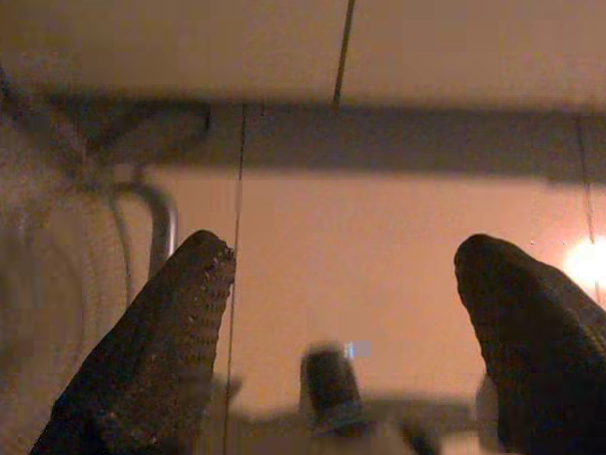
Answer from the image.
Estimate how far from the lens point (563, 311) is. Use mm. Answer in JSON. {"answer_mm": 67}
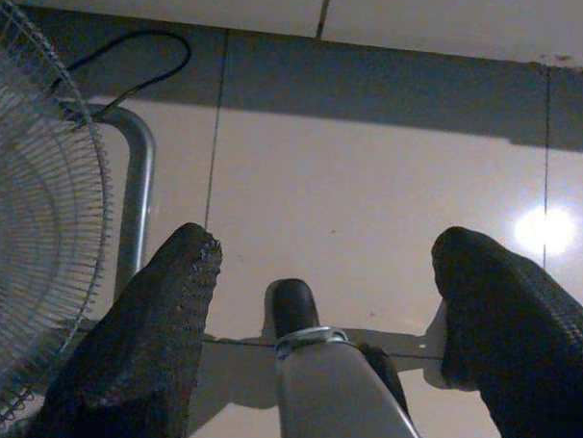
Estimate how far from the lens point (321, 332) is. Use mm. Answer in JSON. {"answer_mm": 324}
